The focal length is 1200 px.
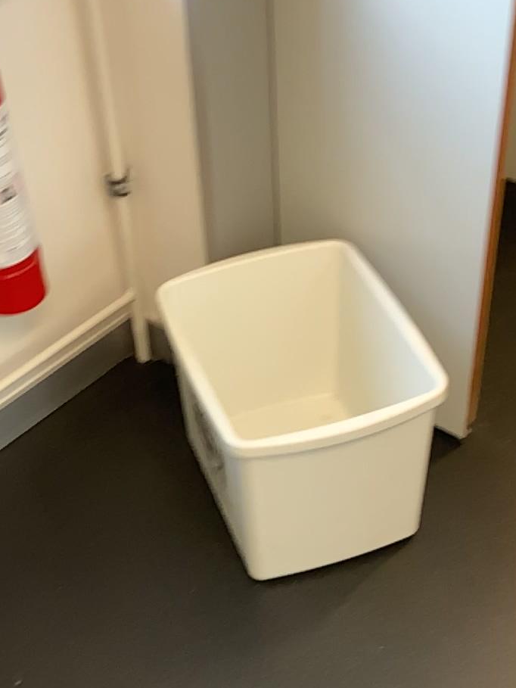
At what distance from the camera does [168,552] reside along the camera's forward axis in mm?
1841

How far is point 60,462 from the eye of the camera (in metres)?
2.01

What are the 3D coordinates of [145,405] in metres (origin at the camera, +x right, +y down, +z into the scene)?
(-0.20, 0.11, 2.13)

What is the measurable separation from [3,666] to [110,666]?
0.16 meters

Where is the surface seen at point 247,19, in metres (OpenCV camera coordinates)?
(-0.02, -0.47, 1.79)

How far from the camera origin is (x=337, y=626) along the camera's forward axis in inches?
68.1

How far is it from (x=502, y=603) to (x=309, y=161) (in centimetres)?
73

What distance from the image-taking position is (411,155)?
1.75 m

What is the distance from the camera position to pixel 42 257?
1.99 meters

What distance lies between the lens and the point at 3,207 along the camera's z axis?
1710 millimetres

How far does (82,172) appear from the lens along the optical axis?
1.97 m

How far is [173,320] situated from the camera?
6.12 feet

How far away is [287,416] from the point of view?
1953mm

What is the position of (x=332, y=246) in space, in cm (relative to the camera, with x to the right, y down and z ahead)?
(12, -15, 193)
